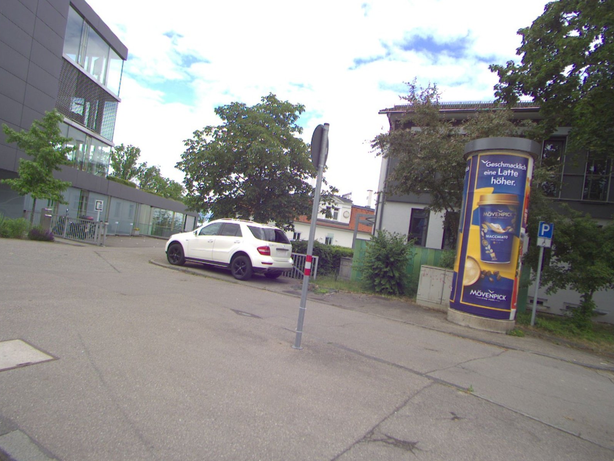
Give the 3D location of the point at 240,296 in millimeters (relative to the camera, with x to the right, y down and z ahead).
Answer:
(-1571, 1494, 8842)

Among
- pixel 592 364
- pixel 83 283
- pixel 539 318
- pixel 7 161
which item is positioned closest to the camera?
pixel 592 364

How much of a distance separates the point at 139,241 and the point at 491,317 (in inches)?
922

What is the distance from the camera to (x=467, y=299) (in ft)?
28.2

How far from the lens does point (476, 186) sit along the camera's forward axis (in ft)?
28.8

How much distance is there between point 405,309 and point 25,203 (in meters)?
20.2

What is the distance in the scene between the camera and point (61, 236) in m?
18.6

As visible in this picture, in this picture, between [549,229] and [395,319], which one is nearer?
[395,319]

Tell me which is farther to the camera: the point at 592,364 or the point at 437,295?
the point at 437,295

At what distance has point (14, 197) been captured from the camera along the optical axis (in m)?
19.6

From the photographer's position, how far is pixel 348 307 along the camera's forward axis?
9.64 metres

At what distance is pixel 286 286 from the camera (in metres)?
11.6

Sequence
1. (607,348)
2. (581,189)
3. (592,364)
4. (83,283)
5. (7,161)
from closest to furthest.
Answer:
(592,364) → (83,283) → (607,348) → (581,189) → (7,161)

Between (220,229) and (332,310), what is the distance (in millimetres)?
5184

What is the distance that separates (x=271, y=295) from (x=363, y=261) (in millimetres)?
4518

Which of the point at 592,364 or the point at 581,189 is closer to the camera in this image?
the point at 592,364

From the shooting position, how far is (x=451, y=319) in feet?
29.3

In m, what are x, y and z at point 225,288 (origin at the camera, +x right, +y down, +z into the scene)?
(-2.10, 1.44, 9.70)

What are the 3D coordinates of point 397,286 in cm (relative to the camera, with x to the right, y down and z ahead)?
(299, 180, 1256)

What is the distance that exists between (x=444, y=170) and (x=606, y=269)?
16.1ft

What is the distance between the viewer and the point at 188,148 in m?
15.7

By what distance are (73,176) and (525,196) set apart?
80.0 feet

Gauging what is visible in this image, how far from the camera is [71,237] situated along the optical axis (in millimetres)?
18417
